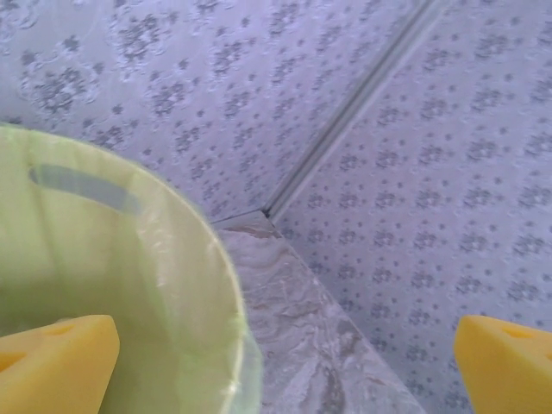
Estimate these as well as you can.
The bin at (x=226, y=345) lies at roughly 23 cm from the camera.
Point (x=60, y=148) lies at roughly 26 cm from the camera.
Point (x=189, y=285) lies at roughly 29 cm from the camera.
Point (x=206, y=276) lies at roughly 28 cm from the camera.
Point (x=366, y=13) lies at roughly 52 cm from the camera.
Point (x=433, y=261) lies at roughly 69 cm from the camera.
